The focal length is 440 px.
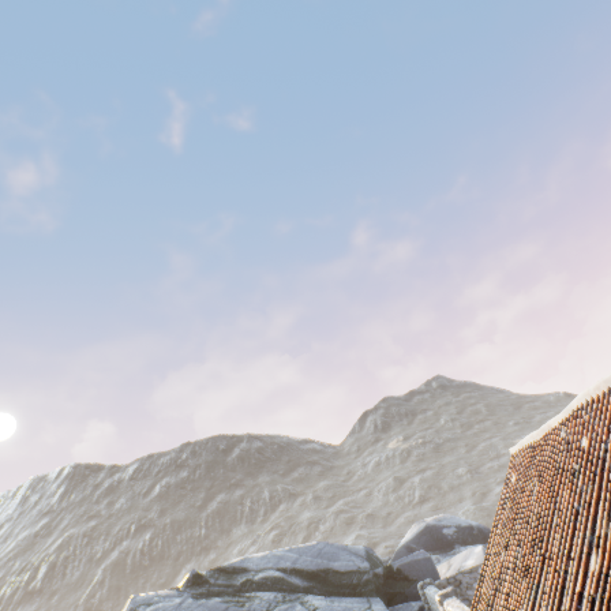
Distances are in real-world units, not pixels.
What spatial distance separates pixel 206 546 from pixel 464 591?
7137cm

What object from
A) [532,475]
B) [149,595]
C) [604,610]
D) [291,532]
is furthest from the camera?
[291,532]

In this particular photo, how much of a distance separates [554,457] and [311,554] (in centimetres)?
1904

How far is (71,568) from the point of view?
79.3m

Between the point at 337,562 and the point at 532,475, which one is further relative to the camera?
the point at 337,562

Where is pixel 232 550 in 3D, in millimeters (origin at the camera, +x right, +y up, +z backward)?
(-11845, -41766, -74829)

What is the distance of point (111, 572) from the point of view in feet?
250

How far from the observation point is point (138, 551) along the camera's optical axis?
7959 centimetres

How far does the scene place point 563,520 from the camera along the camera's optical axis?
20.0 ft

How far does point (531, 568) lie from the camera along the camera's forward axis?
21.8ft

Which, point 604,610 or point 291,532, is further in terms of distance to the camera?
point 291,532

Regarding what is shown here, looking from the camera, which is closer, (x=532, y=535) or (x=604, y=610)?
(x=604, y=610)

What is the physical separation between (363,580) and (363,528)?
44352mm

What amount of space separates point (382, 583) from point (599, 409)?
62.0 feet

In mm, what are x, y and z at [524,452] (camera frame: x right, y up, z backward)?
(5105, -3412, -9639)

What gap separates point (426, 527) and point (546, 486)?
25049 millimetres

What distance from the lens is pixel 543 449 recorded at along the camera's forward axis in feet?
27.2

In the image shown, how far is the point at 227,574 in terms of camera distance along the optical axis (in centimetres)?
2145

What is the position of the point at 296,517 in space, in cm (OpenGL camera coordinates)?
(-103, -3718, -7597)

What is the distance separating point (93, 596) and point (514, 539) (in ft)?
279

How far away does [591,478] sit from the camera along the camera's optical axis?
5664mm

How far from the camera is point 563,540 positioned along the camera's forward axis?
5818 mm

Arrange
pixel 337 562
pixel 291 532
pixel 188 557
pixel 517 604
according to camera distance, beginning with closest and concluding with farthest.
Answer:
pixel 517 604, pixel 337 562, pixel 291 532, pixel 188 557
